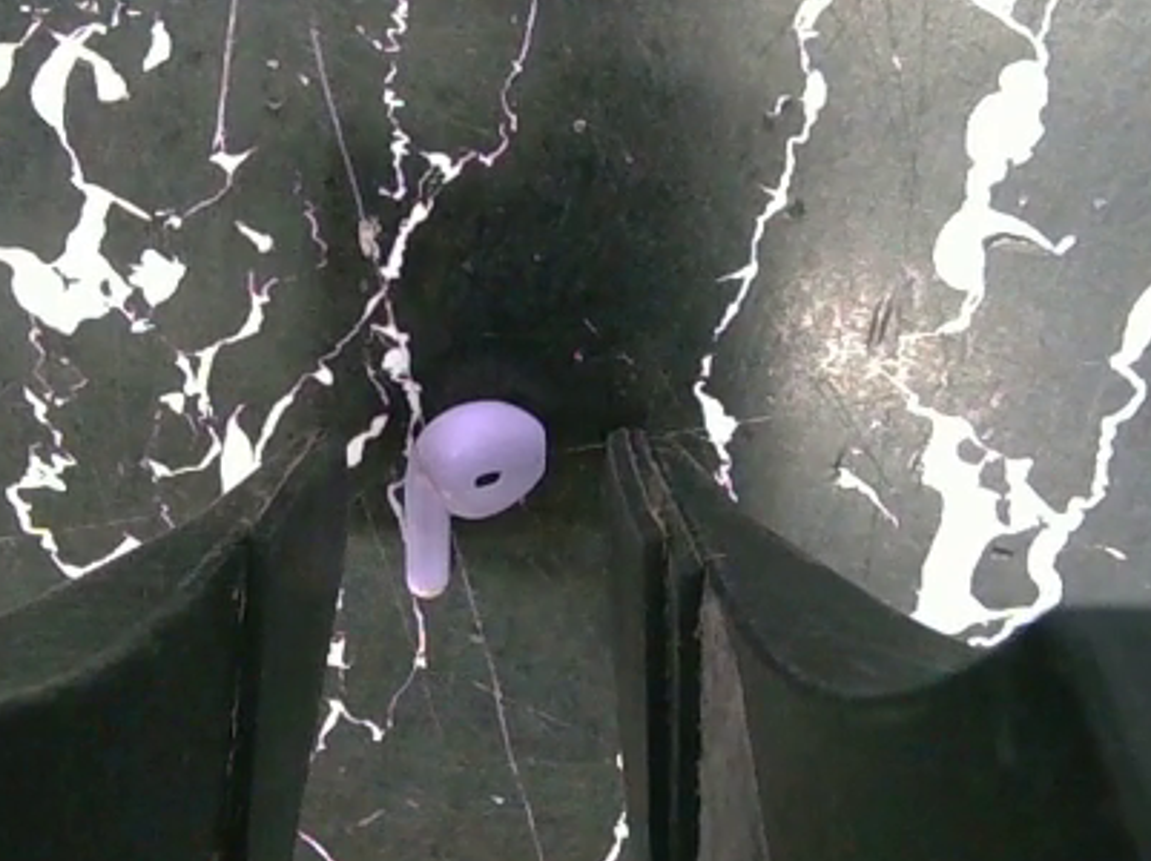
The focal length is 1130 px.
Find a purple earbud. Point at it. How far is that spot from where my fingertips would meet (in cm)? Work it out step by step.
Where the fingertips would meet: pixel (474, 451), depth ≈ 14.9 cm
Purple earbud: pixel (480, 454), depth ≈ 14.8 cm
Forward = object depth - fingertip depth = 14.8 - 14.9 = -0.1 cm
Right of the fingertips ≈ 0.1 cm
Down from the fingertips ≈ 0.0 cm
Total distance = sqrt(forward^2 + right^2 + down^2) = sqrt((-0.1)^2 + 0.1^2 + 0.0^2) = 0.1 cm
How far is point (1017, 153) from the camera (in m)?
0.136
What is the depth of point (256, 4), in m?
0.137
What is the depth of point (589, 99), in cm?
13.8
